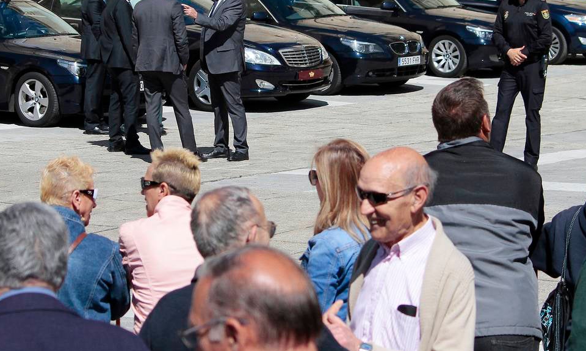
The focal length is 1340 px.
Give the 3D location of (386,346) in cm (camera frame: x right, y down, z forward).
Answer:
(28, 51, 406)

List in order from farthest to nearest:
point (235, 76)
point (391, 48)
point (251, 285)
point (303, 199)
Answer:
point (391, 48), point (235, 76), point (303, 199), point (251, 285)

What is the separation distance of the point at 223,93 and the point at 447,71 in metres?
9.21

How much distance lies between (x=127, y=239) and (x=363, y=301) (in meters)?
1.19

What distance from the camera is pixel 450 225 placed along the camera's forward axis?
4766 millimetres

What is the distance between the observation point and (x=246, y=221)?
3847mm

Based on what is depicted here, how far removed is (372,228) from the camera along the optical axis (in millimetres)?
4104

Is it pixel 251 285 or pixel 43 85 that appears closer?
pixel 251 285

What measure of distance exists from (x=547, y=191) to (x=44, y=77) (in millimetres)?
6555

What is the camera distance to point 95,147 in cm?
1409

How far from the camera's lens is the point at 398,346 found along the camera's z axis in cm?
403

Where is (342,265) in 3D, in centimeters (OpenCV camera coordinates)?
(17, 31, 465)

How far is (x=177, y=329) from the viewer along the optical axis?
140 inches

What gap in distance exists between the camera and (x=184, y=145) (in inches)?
510

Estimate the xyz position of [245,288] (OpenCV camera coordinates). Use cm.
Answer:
(-10, 23, 276)

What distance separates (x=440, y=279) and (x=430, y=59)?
1826 cm

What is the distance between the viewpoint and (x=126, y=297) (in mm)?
4862

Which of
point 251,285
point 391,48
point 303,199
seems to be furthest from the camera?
point 391,48

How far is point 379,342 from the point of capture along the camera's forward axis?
4.08 meters

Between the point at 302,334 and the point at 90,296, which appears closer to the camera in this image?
the point at 302,334

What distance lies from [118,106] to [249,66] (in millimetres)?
3402

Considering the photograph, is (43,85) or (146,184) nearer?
(146,184)

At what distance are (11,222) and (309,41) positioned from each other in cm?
1463
